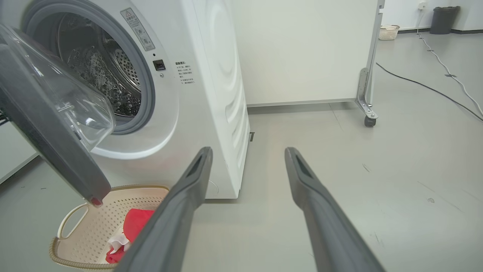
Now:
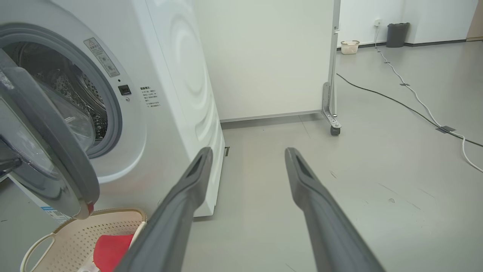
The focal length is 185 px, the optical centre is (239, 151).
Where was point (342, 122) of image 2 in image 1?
[378, 113]
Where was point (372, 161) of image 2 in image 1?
[410, 156]
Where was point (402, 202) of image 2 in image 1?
[442, 202]
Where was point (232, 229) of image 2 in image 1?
[256, 214]
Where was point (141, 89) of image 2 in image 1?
[176, 64]
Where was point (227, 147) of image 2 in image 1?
[252, 132]
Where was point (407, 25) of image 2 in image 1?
[457, 8]
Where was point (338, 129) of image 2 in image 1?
[373, 120]
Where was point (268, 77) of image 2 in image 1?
[300, 60]
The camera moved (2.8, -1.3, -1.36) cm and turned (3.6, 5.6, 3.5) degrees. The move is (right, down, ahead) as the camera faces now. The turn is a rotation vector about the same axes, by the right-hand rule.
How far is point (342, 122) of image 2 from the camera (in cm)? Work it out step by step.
In image 1: (378, 113)
Lens distortion: small
Without the rotation = (378, 113) rotated by (-3.6, -5.6, -3.5) degrees = (348, 120)
Parallax in x = 348 - 342 = 6 px, too small to triangulate
Depth by eye ≈ 90.0 cm
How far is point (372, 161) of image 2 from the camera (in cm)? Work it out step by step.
In image 1: (410, 156)
Lens distortion: too large to triangulate
Depth by eye ≈ 64.3 cm
